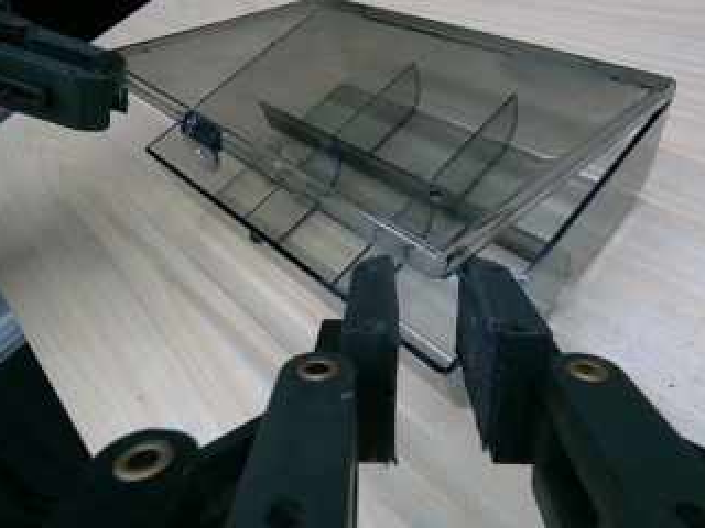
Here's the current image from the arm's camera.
### The lid at x=536, y=100 — depth?
approximately 196 mm

### The surface at x=375, y=34 — depth?
approximately 239 mm

### The surface at x=432, y=166 — depth?
approximately 227 mm

